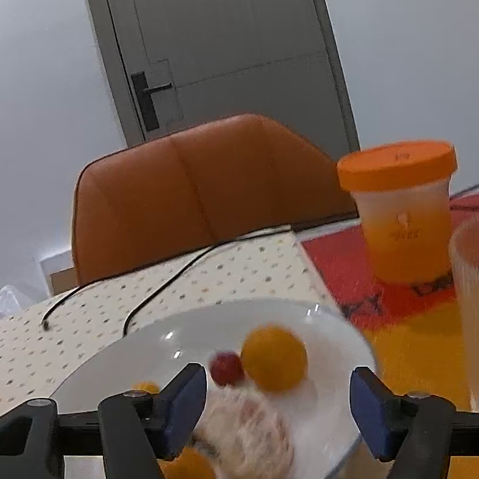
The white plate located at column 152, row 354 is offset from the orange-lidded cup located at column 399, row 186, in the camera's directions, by 184mm to the left, 126mm down and 17mm back.
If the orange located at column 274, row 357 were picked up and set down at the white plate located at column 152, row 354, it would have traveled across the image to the left.
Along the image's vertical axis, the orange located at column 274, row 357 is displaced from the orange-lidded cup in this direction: down.
